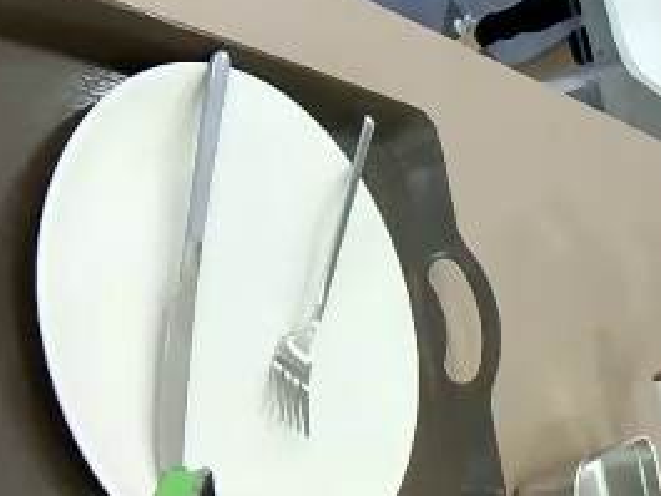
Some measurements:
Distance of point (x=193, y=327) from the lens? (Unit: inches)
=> Around 15.9 inches
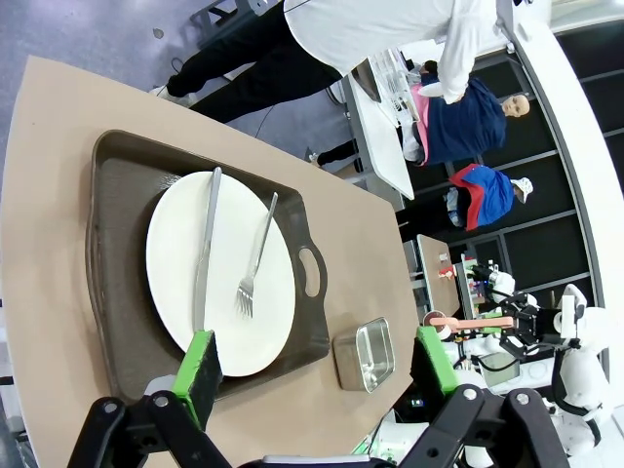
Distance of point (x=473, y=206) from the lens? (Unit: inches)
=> Around 115.5 inches
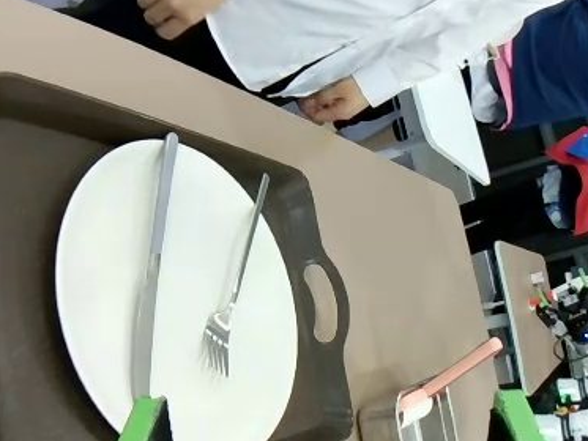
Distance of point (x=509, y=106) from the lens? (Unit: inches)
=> Around 85.8 inches
